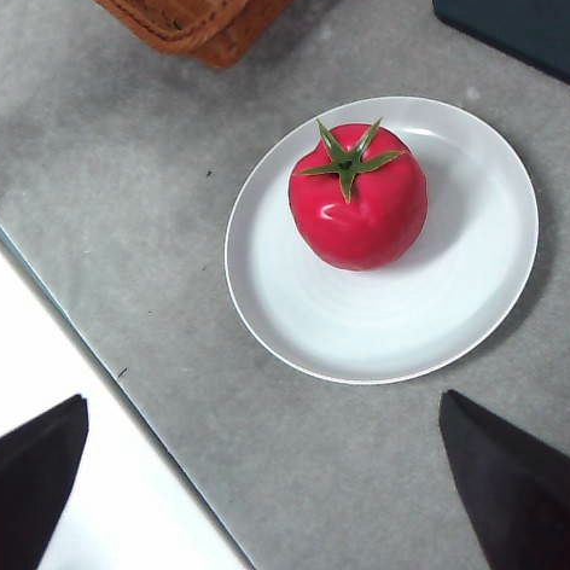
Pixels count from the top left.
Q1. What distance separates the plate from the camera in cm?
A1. Estimated at 31.9 centimetres.

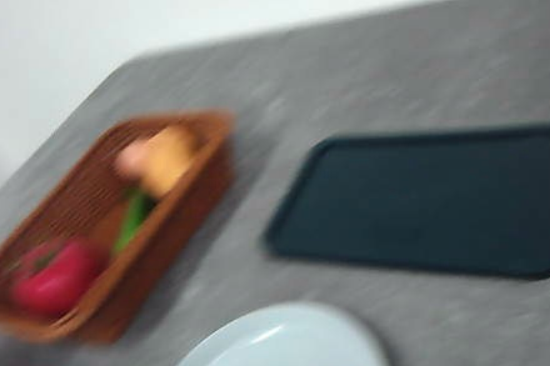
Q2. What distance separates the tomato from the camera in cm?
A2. Estimated at 50.7 centimetres.

